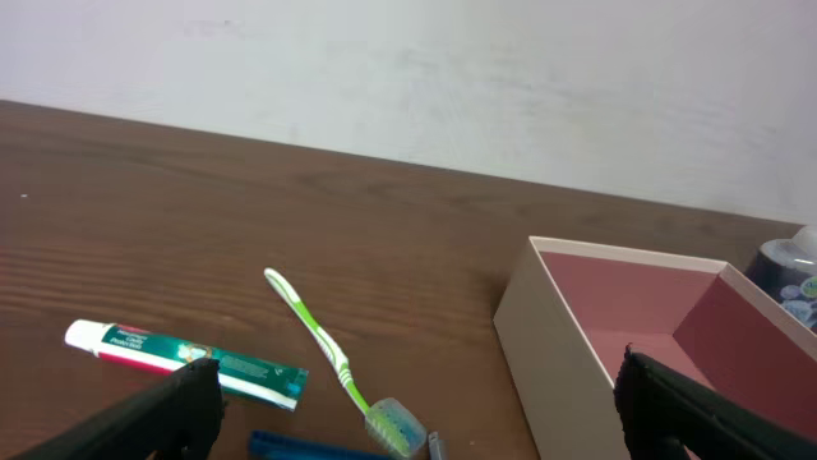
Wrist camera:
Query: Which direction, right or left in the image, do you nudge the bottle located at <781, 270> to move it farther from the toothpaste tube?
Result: right
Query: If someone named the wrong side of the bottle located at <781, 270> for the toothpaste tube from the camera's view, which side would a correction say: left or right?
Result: left
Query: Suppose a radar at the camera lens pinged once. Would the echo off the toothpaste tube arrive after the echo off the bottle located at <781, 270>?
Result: no
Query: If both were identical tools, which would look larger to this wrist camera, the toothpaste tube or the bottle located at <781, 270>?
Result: the toothpaste tube
